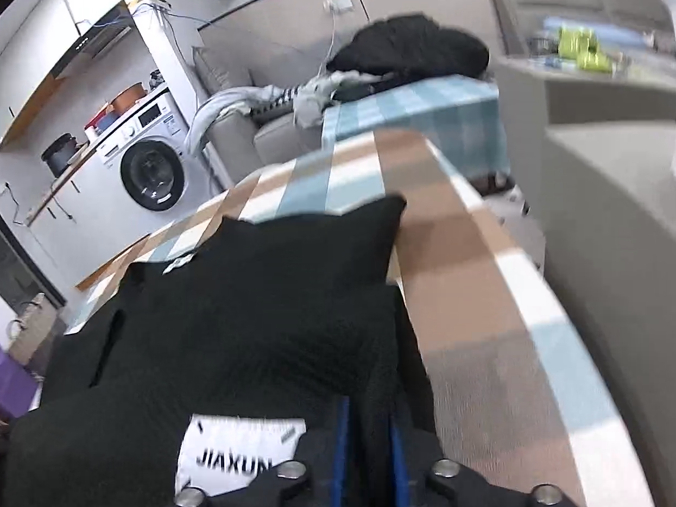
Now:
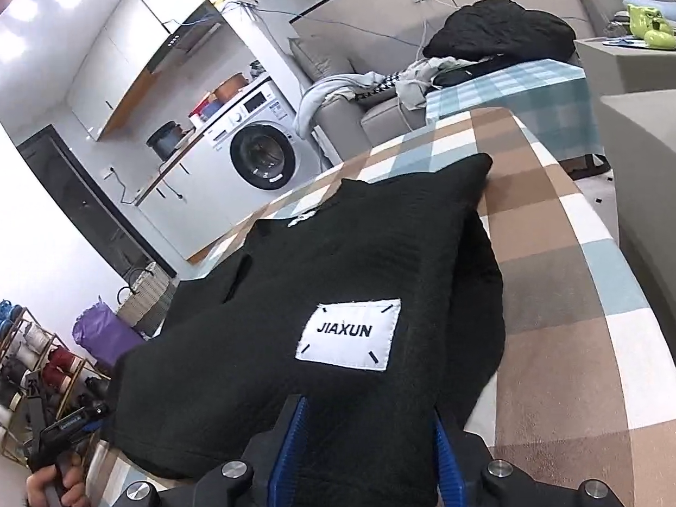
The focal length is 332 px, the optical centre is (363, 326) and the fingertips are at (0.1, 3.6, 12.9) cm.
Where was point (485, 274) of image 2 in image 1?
[408, 382]
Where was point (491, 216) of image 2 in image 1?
[407, 280]
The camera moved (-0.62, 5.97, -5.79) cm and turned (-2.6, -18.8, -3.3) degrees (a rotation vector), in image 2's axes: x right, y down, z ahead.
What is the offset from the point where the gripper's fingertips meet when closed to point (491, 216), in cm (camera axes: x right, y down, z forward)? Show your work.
Match in image 1: (407, 280)
Lens distortion: too large to triangulate
Depth by eye ≈ 26.6 cm
Right of the camera ≈ 11.2 cm
Down from the camera ≈ -9.7 cm
From the fingertips = (right, down, depth) - fingertips = (11.2, -9.7, 26.6) - (0.1, 3.6, 12.9) = (11.1, -13.3, 13.7) cm
Between the fingers? no
